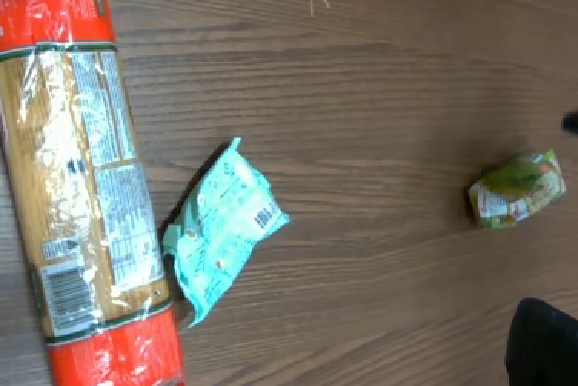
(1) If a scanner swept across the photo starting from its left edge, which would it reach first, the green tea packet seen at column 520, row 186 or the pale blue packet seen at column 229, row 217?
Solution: the pale blue packet
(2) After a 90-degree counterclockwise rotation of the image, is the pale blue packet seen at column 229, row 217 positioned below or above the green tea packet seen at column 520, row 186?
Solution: below
